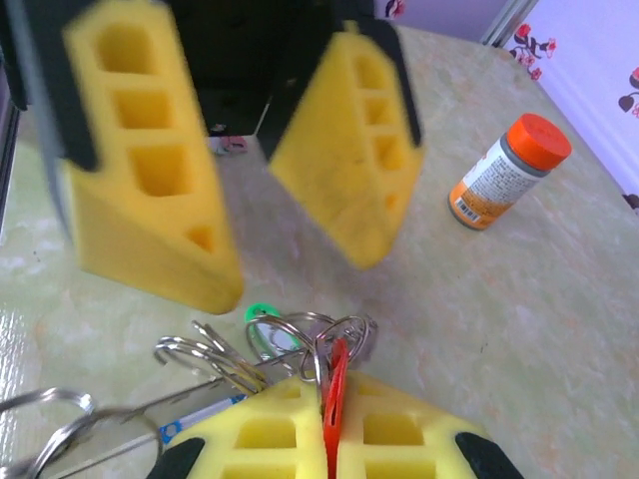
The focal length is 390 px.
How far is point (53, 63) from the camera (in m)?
0.066
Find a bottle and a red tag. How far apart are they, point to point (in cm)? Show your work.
Bottle: pixel (533, 147), depth ~ 31.4 cm
Red tag: pixel (337, 381), depth ~ 7.7 cm
Gap across the image ~ 19.8 cm
Depth gap = 31.4 - 7.7 = 23.7 cm
Total distance = sqrt(gap across the image**2 + depth gap**2) = sqrt(19.8**2 + 23.7**2) = 30.9 cm
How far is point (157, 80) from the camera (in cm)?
7.5
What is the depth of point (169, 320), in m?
0.245
